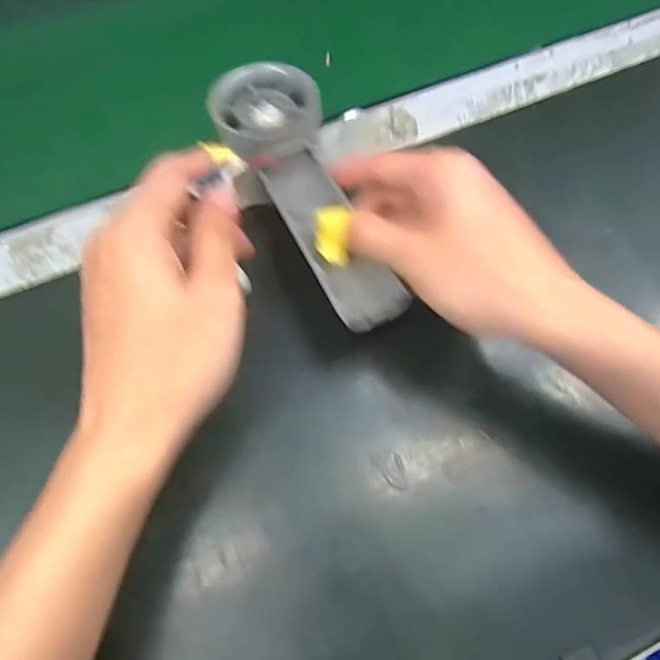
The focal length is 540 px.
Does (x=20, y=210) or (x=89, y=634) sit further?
(x=20, y=210)

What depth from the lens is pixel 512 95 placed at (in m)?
0.377

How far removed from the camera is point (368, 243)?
254mm

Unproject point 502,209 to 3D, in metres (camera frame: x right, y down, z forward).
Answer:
(0.075, -0.052, 0.237)

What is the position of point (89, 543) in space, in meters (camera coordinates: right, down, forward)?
(-0.086, 0.076, 0.193)

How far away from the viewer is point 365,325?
0.257 metres

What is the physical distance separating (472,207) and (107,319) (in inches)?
6.18

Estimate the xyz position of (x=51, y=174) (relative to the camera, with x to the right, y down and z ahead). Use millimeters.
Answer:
(-237, -132, 463)

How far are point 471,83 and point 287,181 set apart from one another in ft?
0.556

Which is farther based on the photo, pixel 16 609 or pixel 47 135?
pixel 47 135

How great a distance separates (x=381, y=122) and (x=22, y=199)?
30.1cm

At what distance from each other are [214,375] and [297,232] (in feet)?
0.316

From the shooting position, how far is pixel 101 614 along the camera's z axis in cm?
20.9

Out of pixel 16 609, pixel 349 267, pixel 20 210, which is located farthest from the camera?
pixel 20 210

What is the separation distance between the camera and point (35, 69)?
0.458m

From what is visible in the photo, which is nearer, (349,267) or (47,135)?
(349,267)

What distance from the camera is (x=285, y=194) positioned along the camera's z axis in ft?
0.958

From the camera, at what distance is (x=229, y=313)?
218 millimetres

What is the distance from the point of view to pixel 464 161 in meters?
0.238

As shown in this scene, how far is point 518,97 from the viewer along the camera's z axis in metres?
0.376

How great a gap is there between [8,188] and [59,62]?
12.3 cm

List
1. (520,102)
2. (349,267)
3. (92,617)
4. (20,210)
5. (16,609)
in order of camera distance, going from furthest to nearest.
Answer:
(20,210) > (520,102) > (349,267) > (92,617) > (16,609)
